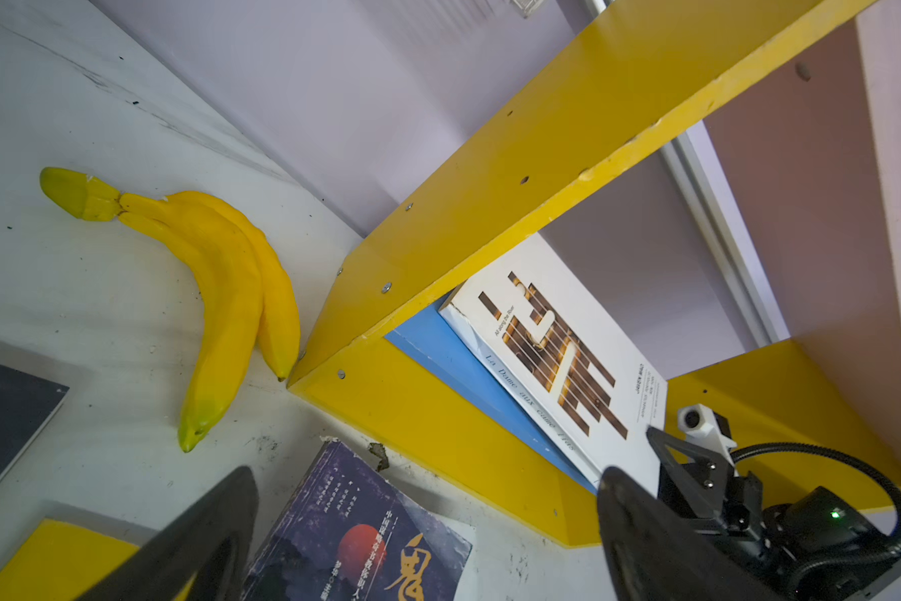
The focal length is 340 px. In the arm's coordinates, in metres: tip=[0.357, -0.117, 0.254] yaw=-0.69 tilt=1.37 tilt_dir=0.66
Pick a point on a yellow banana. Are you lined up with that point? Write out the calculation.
Yellow banana: at (280, 312)
Spot straight below the gripper: (156, 588)
Error right in the image: about -0.011 m, after correcting for the viewing angle (in raw pixels, the point is right of the landing spot)
Error up in the image: about 0.169 m
Image right, in the arm's axes = (cos(yaw), sin(yaw)) = (cos(-0.69), sin(-0.69)) = (0.771, -0.637)
Image up, in the arm's axes = (-sin(yaw), cos(yaw)) = (0.637, 0.771)
Move = error right * image right + error up * image up = -0.011 * (0.771, -0.637) + 0.169 * (0.637, 0.771) = (0.099, 0.137) m
New position = tip + move = (0.357, -0.117) + (0.099, 0.137) = (0.456, 0.020) m
Distance to move = sqrt(0.099^2 + 0.137^2) = 0.169 m
Lined up (within 0.02 m)? 0.169 >= 0.02, so no
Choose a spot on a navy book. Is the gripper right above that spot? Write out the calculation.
Navy book: at (354, 543)
Spot straight below the gripper: (156, 588)
Error right in the image: about 0.101 m
Error up in the image: about 0.029 m
Image right, in the arm's axes = (cos(yaw), sin(yaw)) = (cos(-0.69), sin(-0.69)) = (0.771, -0.637)
Image up, in the arm's axes = (-sin(yaw), cos(yaw)) = (0.637, 0.771)
Move = error right * image right + error up * image up = 0.101 * (0.771, -0.637) + 0.029 * (0.637, 0.771) = (0.096, -0.042) m
New position = tip + move = (0.357, -0.117) + (0.096, -0.042) = (0.453, -0.159) m
Distance to move = sqrt(0.096^2 + (-0.042)^2) = 0.105 m
Lined up (within 0.02 m)? 0.105 >= 0.02, so no
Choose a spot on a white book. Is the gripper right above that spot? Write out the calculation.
White book: at (526, 316)
Spot straight below the gripper: (156, 588)
Error right in the image: about 0.161 m
Error up in the image: about 0.186 m
Image right, in the arm's axes = (cos(yaw), sin(yaw)) = (cos(-0.69), sin(-0.69)) = (0.771, -0.637)
Image up, in the arm's axes = (-sin(yaw), cos(yaw)) = (0.637, 0.771)
Move = error right * image right + error up * image up = 0.161 * (0.771, -0.637) + 0.186 * (0.637, 0.771) = (0.243, 0.041) m
New position = tip + move = (0.357, -0.117) + (0.243, 0.041) = (0.600, -0.076) m
Distance to move = sqrt(0.243^2 + 0.041^2) = 0.246 m
Lined up (within 0.02 m)? 0.246 >= 0.02, so no
